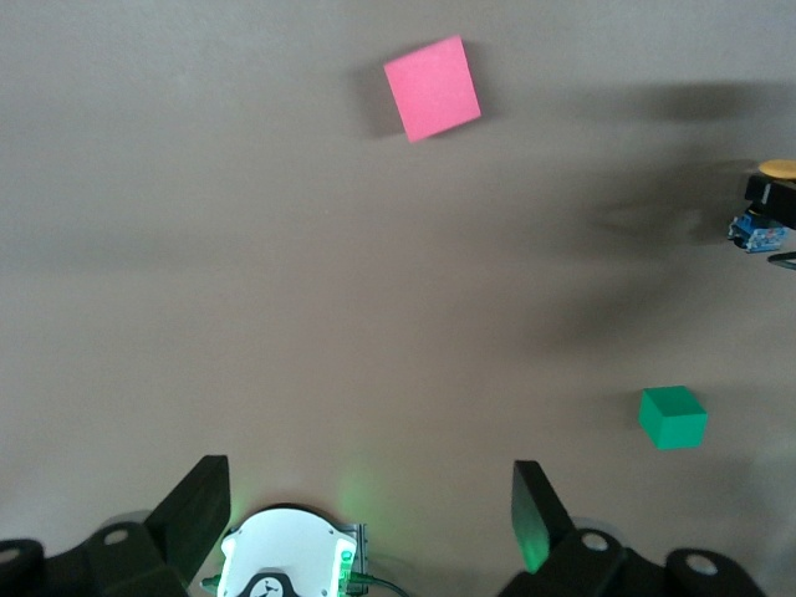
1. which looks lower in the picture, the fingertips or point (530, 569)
Point (530, 569) is lower in the picture.
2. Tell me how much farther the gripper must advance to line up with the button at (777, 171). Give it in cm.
It's 24.9 centimeters.
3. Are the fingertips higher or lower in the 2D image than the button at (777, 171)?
The fingertips are lower in the 2D image.
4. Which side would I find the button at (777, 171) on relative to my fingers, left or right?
Right, I think.
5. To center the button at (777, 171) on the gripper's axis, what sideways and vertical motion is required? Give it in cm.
Go 32.4 centimeters to the right and 15.2 centimeters up.
